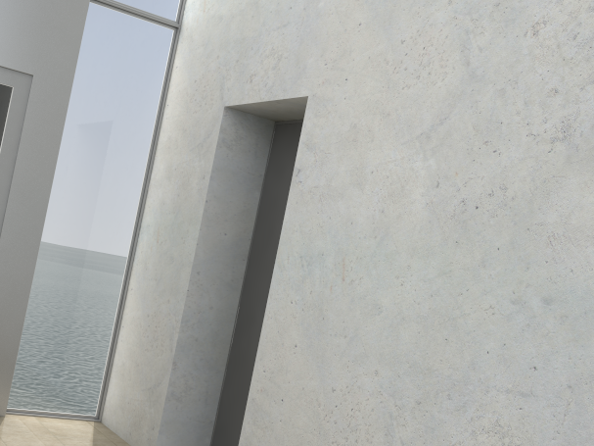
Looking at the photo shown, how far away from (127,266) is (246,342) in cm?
120

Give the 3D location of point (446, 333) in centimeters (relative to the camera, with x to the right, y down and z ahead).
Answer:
(54, 40, 316)

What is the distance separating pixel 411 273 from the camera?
339 centimetres

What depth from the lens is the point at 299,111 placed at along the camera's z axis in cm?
474

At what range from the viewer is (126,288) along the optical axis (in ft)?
18.8

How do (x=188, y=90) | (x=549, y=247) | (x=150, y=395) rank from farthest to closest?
(x=188, y=90) → (x=150, y=395) → (x=549, y=247)

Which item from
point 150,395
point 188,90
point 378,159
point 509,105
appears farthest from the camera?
point 188,90

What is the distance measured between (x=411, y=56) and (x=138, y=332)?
8.89 ft

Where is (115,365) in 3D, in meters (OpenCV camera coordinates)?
(-1.20, 0.94, 5.66)

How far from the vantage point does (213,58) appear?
5.30 metres

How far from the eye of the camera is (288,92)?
4.46 meters

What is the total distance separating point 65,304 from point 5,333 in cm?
45

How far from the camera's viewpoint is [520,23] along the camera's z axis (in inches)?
125

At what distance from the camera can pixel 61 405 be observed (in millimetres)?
5579

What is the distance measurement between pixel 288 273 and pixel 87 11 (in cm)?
239

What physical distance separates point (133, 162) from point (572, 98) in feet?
11.4

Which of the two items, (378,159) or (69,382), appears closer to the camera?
(378,159)

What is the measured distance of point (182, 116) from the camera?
218 inches

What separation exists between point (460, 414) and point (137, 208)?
330 centimetres

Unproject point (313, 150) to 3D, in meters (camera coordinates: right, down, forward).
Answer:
(0.08, -0.34, 4.15)

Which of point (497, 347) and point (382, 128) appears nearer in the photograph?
point (497, 347)

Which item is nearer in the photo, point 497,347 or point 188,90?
point 497,347

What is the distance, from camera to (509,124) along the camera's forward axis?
311 centimetres
